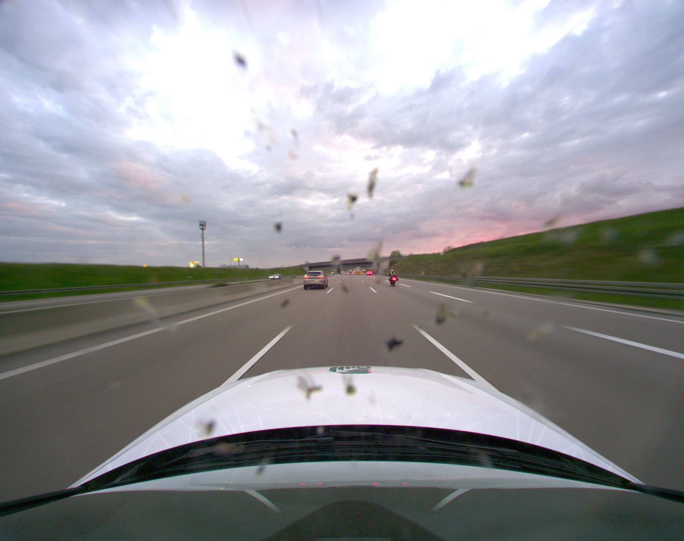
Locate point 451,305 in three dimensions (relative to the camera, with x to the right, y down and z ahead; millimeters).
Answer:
(4604, 1593, 11297)

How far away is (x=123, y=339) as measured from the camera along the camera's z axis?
20.6 feet

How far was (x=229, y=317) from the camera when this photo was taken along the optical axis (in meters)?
9.22

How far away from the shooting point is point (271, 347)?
5.42 metres

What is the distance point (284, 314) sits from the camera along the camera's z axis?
31.9 feet

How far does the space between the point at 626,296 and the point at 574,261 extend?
656 centimetres

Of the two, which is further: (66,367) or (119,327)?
(119,327)

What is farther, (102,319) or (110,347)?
(102,319)

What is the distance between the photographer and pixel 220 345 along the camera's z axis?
5.61m

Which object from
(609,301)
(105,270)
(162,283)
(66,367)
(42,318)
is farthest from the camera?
(162,283)

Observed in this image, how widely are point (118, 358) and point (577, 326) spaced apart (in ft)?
35.1

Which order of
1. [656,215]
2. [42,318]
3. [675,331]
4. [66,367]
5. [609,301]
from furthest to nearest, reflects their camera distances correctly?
[656,215]
[609,301]
[675,331]
[42,318]
[66,367]

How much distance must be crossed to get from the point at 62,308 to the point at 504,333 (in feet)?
35.1

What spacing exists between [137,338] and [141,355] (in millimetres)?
1862

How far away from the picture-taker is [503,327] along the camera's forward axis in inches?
270

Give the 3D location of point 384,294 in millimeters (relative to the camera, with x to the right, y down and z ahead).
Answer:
(2543, 1689, 17235)

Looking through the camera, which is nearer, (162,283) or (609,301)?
(609,301)

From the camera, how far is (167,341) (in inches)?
238

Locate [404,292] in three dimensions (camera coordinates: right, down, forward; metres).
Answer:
(4.23, 1.68, 18.72)

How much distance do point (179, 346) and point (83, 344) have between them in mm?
2510

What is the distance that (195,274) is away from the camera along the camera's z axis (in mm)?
51648

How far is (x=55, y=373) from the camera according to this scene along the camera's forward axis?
4167mm

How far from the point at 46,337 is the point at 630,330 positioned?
13520 mm
